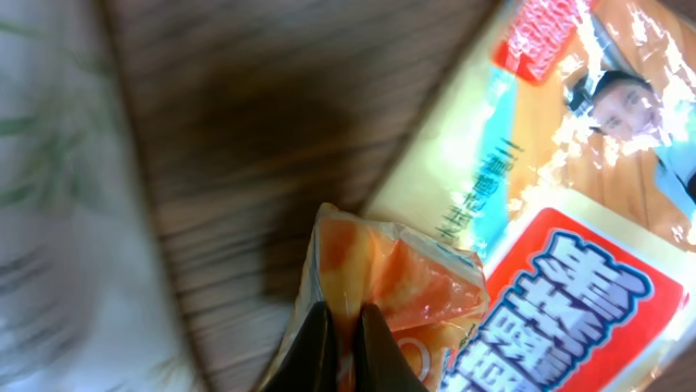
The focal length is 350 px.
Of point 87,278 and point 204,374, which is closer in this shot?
point 87,278

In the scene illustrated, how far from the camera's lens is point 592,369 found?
0.13m

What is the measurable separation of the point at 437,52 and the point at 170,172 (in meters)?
0.09

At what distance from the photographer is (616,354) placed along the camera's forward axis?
0.440 feet

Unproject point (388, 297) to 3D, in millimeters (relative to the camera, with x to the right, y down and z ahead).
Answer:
(12, 27, 94)

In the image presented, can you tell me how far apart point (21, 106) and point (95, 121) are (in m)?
0.02

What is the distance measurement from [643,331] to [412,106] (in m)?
0.12

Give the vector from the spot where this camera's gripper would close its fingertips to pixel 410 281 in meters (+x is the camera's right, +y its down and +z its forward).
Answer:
(0.018, -0.011, 0.000)

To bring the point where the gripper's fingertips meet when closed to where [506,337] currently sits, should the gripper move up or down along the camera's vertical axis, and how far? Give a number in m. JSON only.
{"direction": "down", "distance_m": 0.018}

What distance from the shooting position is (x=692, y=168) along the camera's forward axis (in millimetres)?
123

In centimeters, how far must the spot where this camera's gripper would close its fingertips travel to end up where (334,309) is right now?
1.5

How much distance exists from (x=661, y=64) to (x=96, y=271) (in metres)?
0.20

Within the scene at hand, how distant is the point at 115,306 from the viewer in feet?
0.38

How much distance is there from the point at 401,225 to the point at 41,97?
0.356ft

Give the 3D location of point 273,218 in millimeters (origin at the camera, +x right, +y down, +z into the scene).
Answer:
(-25, 8, 123)

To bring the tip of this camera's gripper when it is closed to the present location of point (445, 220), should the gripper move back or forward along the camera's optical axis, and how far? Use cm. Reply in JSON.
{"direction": "forward", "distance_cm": 2.6}

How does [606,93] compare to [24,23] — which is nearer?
[24,23]

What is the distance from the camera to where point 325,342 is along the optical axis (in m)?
0.07

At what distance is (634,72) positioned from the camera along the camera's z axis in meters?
0.12

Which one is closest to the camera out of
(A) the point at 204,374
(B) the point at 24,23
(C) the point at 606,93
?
(B) the point at 24,23

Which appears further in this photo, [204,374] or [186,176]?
[204,374]

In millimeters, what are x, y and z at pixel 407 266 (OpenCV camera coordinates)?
(17, 19, 95)

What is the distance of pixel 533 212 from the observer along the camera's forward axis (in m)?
0.12

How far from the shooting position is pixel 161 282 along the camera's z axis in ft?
0.40

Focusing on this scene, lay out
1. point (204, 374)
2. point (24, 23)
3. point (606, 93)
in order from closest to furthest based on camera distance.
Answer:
point (24, 23)
point (606, 93)
point (204, 374)

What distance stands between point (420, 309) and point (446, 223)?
0.04m

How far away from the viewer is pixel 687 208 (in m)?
0.12
